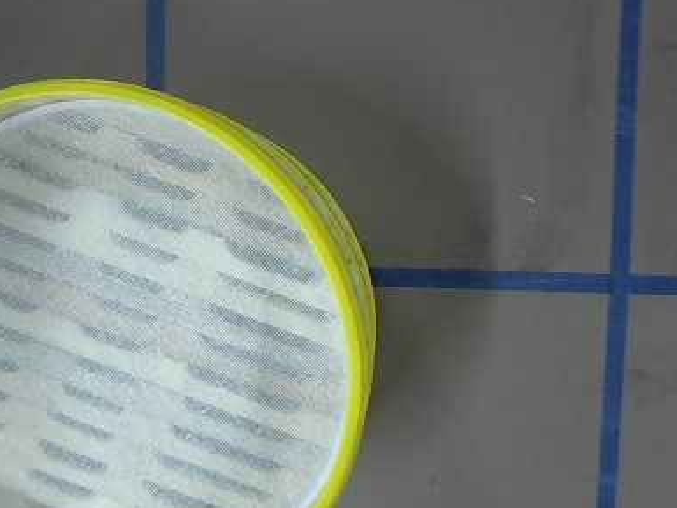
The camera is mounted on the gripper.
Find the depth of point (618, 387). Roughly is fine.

Around 42 cm.

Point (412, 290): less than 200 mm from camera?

No.

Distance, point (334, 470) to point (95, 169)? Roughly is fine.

Around 16 cm.

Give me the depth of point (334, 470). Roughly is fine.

Around 31 cm.

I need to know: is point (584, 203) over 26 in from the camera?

No.

